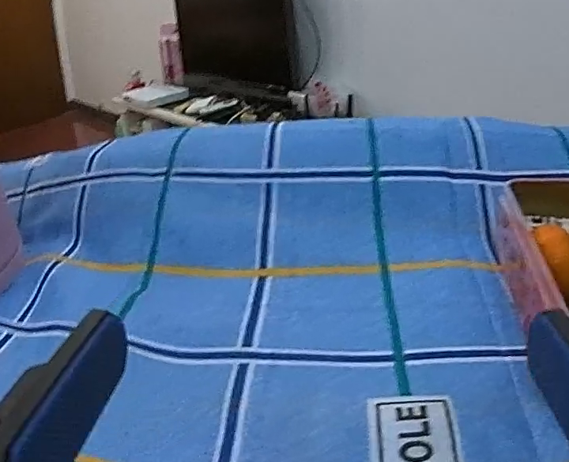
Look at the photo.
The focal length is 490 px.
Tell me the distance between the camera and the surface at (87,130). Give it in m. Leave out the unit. 3.56
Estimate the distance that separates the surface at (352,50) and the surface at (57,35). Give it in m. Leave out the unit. 3.38
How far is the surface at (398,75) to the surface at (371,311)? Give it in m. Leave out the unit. 1.43
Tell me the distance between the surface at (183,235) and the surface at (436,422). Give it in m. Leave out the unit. 0.22
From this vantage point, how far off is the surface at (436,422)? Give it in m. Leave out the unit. 0.19
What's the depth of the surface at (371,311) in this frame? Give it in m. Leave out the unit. 0.27
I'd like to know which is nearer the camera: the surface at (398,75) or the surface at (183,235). surface at (183,235)
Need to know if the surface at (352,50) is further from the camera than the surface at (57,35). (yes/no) No.
